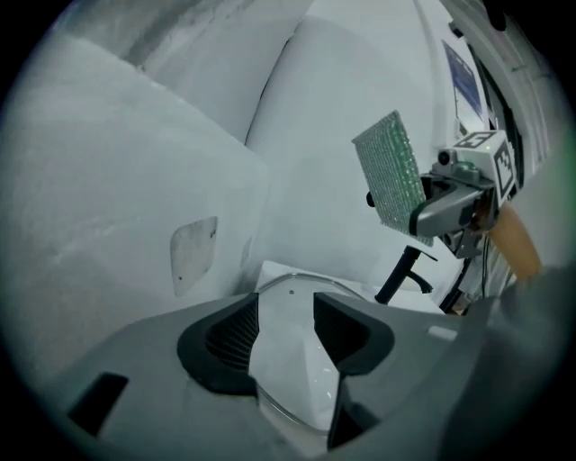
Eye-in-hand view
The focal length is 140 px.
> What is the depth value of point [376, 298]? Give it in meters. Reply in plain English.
In camera coordinates, point [376, 298] has a depth of 0.322 meters.
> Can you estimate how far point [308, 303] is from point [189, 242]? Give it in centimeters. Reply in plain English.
distance from point [189, 242] to point [308, 303] is roughly 24.9 centimeters
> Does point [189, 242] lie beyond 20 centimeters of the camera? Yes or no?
No.
